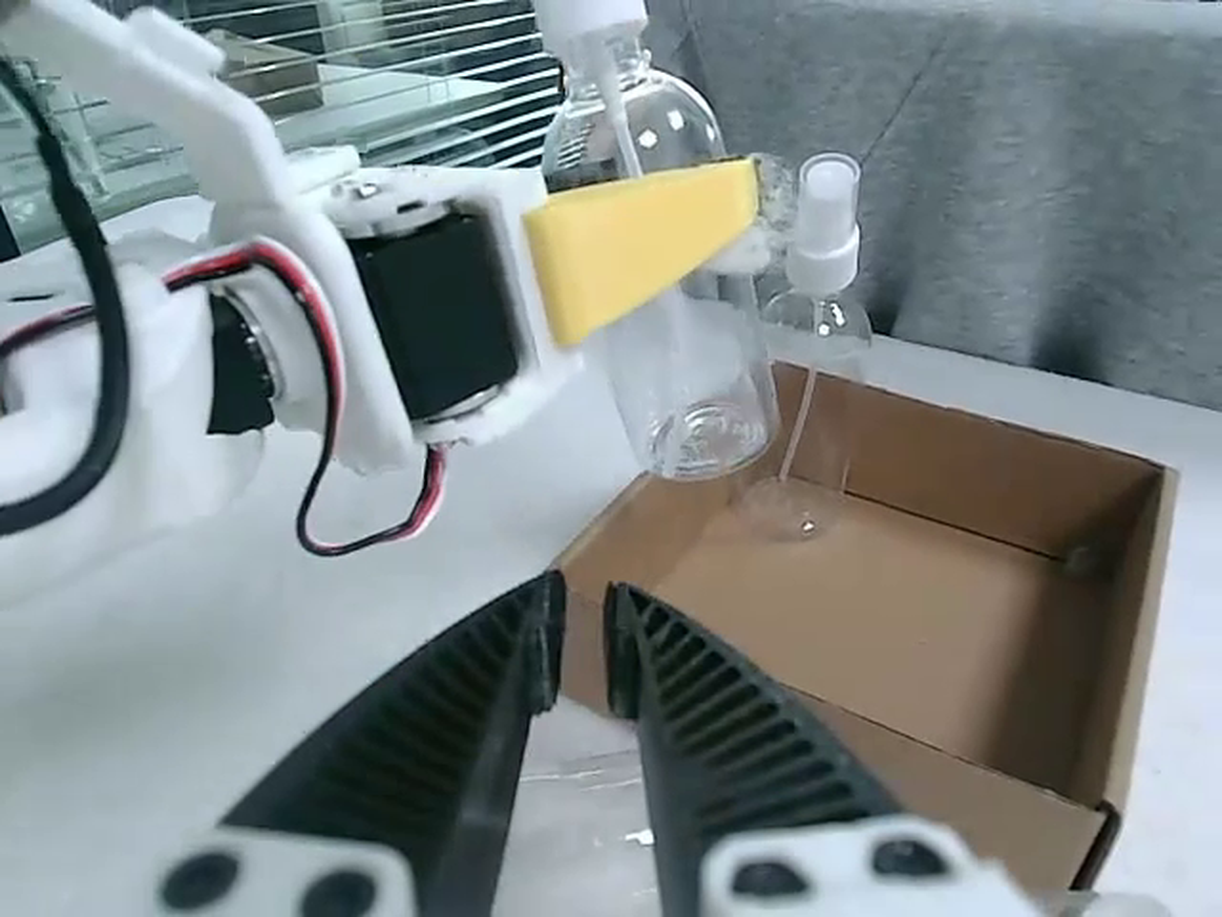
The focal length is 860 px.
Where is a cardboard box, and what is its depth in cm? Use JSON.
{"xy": [965, 629], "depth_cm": 29.7}
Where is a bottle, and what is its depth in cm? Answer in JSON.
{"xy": [821, 319], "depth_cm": 28.9}
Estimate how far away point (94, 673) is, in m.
0.283
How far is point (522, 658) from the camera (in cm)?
11.5
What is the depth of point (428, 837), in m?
0.082
